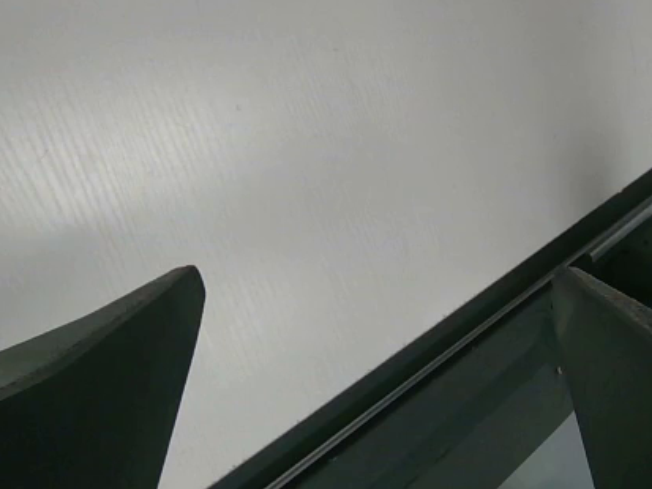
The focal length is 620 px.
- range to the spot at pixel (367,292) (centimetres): 45.3
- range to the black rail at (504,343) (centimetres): 53.7
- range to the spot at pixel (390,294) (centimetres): 46.5
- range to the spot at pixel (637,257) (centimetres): 59.6
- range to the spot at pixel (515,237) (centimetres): 54.0
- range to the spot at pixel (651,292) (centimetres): 56.3
